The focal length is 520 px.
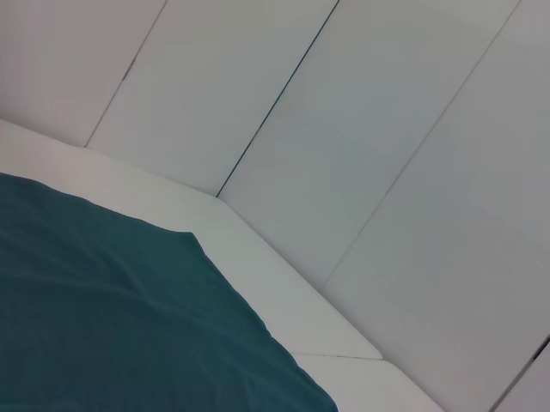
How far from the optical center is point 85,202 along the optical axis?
74.2 cm

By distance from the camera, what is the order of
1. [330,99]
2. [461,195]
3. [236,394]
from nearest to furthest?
[236,394]
[461,195]
[330,99]

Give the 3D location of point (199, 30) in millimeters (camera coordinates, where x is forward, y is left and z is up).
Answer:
(985, 131, 335)

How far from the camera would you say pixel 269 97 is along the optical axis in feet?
3.970

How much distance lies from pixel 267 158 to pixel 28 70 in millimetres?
551

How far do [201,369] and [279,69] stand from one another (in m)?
0.811

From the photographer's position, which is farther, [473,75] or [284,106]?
[284,106]

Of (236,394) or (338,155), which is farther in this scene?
(338,155)

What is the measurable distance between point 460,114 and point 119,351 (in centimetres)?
73.2

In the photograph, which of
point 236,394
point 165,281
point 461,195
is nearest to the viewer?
point 236,394

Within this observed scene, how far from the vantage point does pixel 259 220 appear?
1196mm

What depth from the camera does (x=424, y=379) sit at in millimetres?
891

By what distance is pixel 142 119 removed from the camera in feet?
3.295

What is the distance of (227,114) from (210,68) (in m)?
0.128

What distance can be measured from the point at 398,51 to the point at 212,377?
77.5cm

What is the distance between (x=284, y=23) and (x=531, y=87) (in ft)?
1.663

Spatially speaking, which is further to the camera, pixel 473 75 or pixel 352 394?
pixel 473 75

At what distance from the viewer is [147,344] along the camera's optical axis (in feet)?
1.706

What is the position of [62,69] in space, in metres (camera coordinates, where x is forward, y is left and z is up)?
(0.853, 0.334, 0.225)

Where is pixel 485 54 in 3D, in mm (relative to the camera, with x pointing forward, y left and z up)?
(936, -383, 274)

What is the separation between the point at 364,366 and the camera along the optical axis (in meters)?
0.830

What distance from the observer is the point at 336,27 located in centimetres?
116.7

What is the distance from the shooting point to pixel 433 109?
0.981 metres
